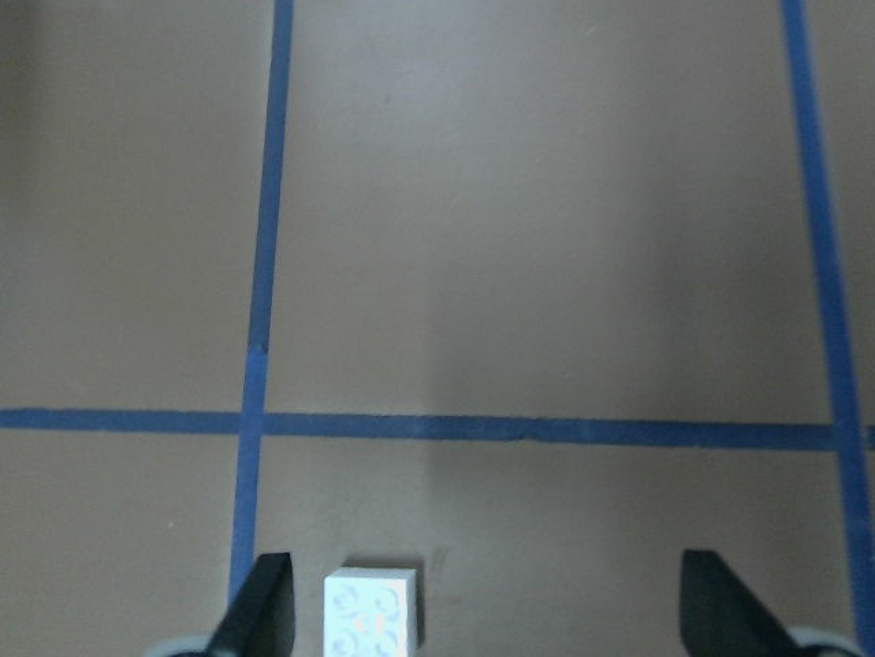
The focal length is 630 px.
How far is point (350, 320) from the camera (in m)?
0.261
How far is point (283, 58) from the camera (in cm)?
28.4
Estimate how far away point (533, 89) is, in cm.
26.6
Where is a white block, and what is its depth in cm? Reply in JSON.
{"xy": [369, 601], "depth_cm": 23.2}
